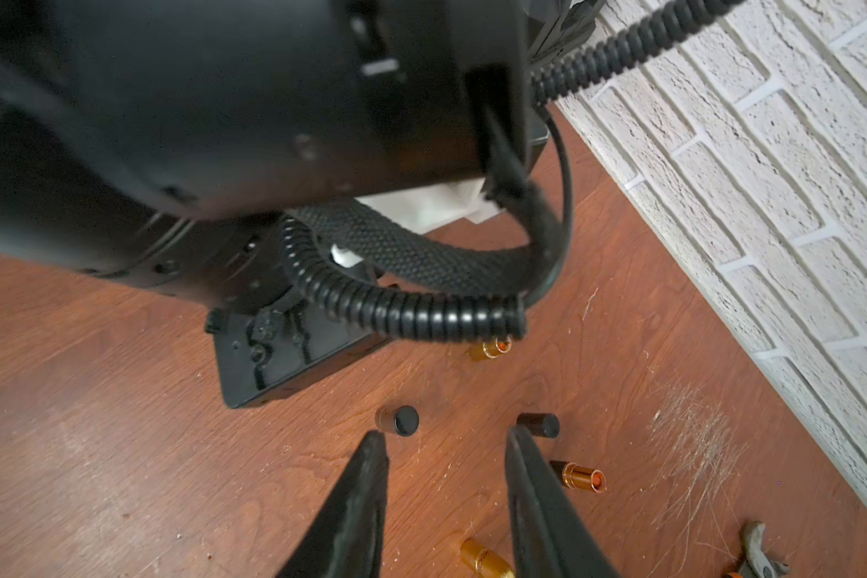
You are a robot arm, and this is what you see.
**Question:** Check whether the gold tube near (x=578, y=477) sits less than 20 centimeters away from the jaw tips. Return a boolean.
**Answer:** false

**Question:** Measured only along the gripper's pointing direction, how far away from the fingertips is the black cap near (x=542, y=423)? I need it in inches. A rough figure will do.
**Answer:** roughly 7 inches

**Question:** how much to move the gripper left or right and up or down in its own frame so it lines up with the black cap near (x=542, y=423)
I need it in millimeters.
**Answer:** 80 millimeters to the right; 211 millimeters down

